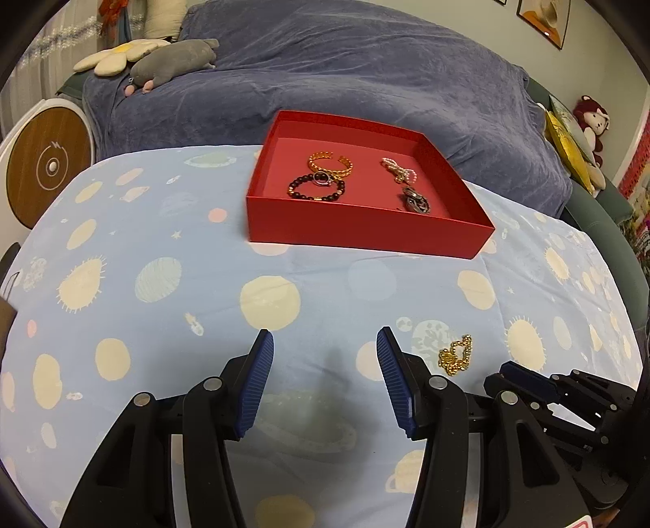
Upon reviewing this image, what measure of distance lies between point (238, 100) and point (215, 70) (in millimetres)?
379

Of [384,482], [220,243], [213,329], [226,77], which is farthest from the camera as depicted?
[226,77]

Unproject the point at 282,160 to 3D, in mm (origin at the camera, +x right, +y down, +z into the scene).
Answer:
(-59, -152, 312)

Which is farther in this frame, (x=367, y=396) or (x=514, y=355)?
(x=514, y=355)

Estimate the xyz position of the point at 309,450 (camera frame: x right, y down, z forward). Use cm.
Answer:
(-1.0, 10.7, 12.5)

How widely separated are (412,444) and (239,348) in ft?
0.44

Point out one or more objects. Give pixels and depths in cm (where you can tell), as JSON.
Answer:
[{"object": "gold bead chain", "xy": [456, 355]}, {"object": "gold bangle", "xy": [330, 163]}, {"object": "red box", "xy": [358, 232], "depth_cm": 21.5}, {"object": "dark blue blanket", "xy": [366, 81], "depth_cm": 77.4}, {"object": "dark bead bracelet", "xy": [317, 188]}, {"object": "doll", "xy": [593, 122]}]

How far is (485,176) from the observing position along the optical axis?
2.480 feet

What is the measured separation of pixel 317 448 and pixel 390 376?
0.08m

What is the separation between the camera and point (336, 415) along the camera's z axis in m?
0.14

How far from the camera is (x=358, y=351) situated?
171 mm

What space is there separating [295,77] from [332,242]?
2.874 ft

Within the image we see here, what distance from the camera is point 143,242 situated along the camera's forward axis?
198 millimetres

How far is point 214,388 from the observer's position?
0.07m

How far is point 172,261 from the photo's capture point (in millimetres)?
191

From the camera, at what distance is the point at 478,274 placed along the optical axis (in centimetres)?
23.9

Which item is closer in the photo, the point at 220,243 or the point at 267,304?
the point at 267,304

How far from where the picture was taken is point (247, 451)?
0.387 feet
